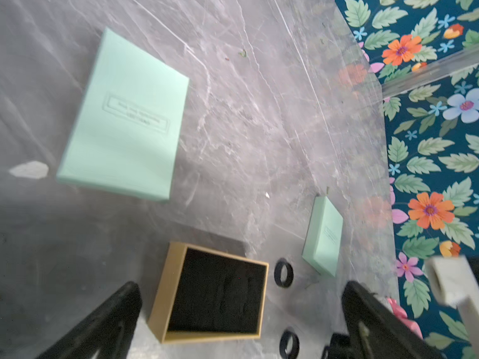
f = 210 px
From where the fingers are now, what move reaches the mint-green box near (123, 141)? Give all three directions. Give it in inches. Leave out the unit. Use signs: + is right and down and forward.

-2.5, -2.1, +1.7

